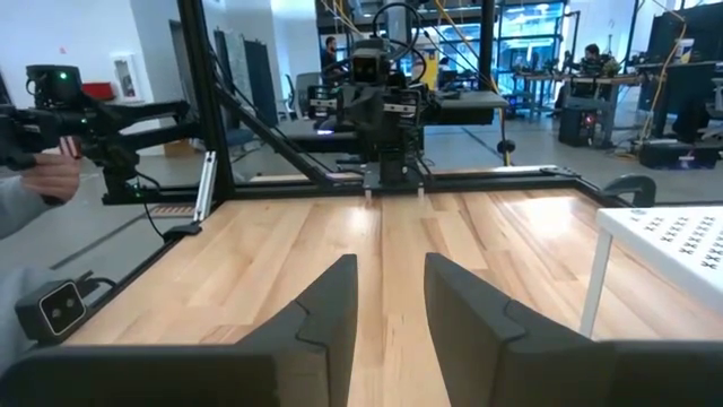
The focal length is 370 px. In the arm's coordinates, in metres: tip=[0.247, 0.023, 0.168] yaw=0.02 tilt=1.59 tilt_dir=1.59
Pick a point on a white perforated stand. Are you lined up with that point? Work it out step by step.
White perforated stand: pixel (671, 235)
Where the gripper would land if it went straight down: below the picture
Gap right in the picture ≈ 0.187 m
Gap up in the picture ≈ 0.117 m
Picture right, in the arm's axes = (cos(yaw), sin(yaw)) = (cos(0.02), sin(0.02)) = (1.000, 0.020)
Picture up, in the arm's axes = (-sin(yaw), cos(yaw)) = (-0.020, 1.000)
Move = gap right × picture right + gap up × picture up = 0.187 × (1.000, 0.020) + 0.117 × (-0.020, 1.000) = (0.185, 0.121) m
New position = tip + move = (0.247, 0.023) + (0.185, 0.121) = (0.432, 0.144) m
Length of the move = √(0.185² + 0.121²) = 0.221 m
Lined up (within 0.02 m)? 0.221 ≥ 0.02, so no
